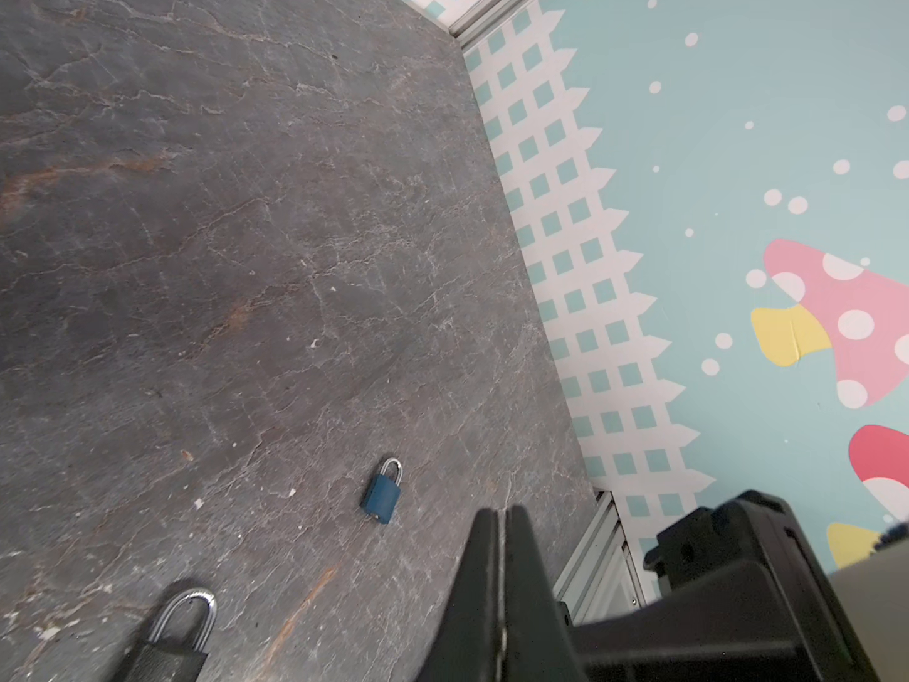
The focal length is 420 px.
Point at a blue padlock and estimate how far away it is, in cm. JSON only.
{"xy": [383, 499], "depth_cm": 31.2}
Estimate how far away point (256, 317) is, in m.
0.285
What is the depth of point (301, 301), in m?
0.316
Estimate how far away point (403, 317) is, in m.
0.396
